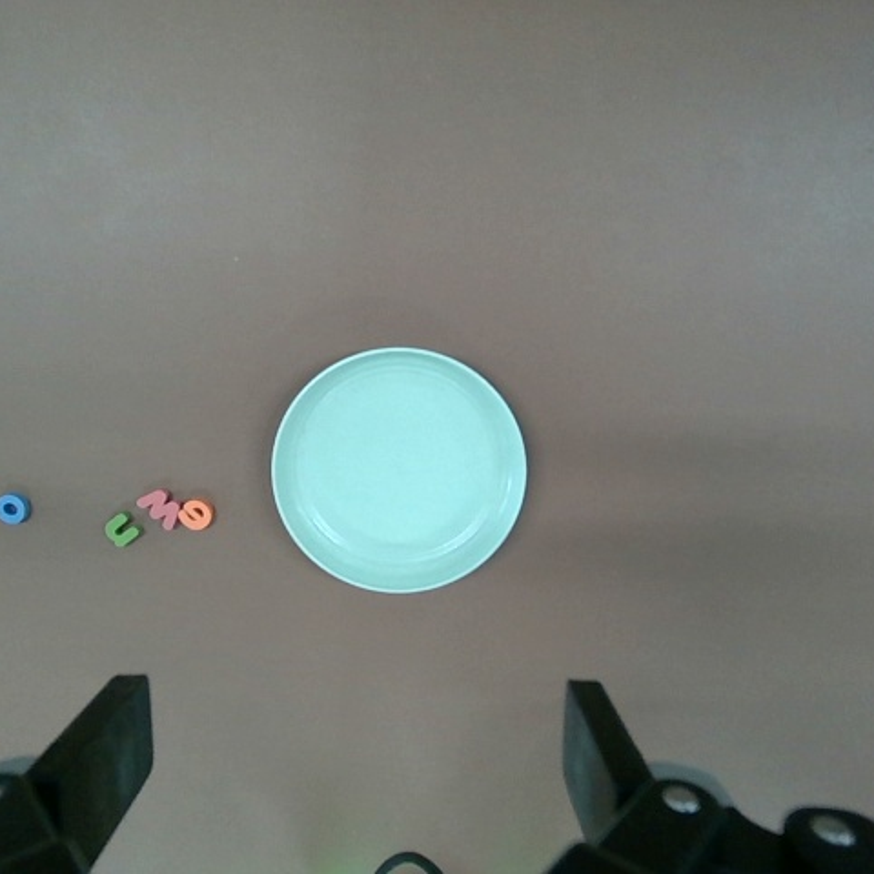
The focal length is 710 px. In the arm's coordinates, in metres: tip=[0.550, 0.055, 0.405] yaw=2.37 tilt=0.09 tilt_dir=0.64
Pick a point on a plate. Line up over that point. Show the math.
Plate: at (399, 463)
Where the gripper would land: (398, 412)
Offset right in the picture ≈ 0.000 m
Offset up in the picture ≈ -0.042 m
Picture right, in the arm's axes = (cos(yaw), sin(yaw)) = (cos(2.37), sin(2.37)) = (-0.717, 0.697)
Picture up, in the arm's axes = (-sin(yaw), cos(yaw)) = (-0.697, -0.717)
Move = offset right * picture right + offset up * picture up = 0.000 * (-0.717, 0.697) + (-0.042) * (-0.697, -0.717) = (0.029, 0.030) m
New position = tip + move = (0.550, 0.055) + (0.029, 0.030) = (0.579, 0.085) m
Length of the move = sqrt(0.029^2 + 0.030^2) = 0.042 m
Already lined up (within 0.02 m)? 0.042 >= 0.02, so no
